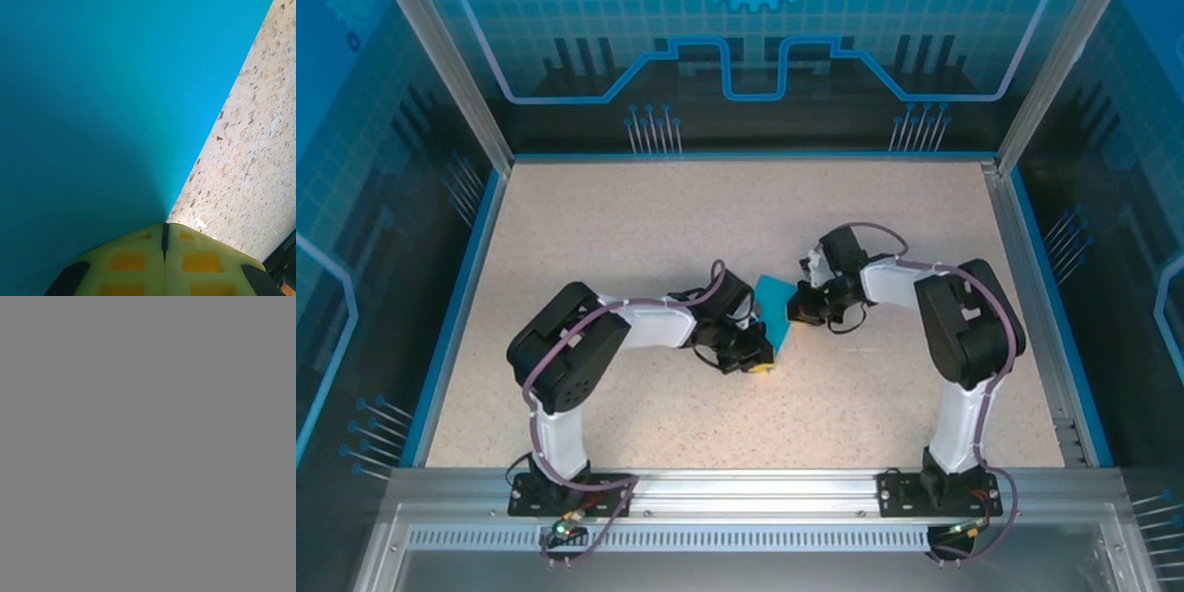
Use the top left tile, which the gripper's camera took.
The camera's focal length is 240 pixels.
measured distance pixel [234, 115] to the paper at [88, 123] (mm)	58
measured distance pixel [120, 223] to pixel [73, 227] (mm)	16
measured distance pixel [10, 144] to pixel [143, 93] (mm)	30
measured distance pixel [287, 177] to pixel [146, 179] (mm)	153
estimated depth of the paper at [88, 123] (mm)	52
